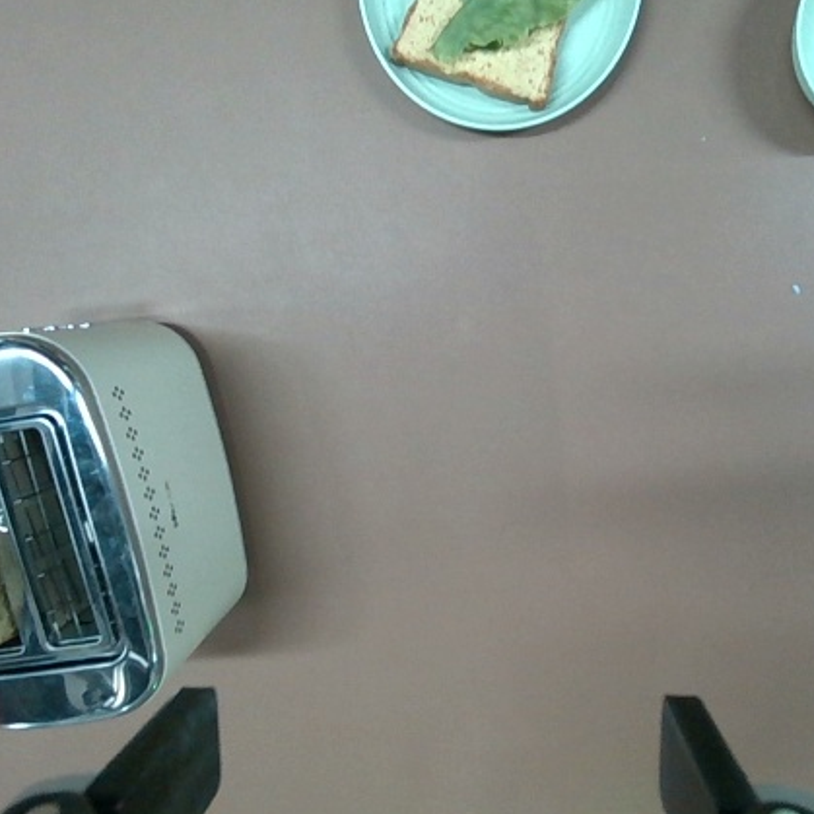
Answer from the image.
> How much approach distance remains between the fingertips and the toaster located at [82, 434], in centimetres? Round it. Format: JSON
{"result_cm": 28}
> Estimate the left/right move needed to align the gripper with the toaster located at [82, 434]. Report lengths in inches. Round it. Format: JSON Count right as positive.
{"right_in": -9}
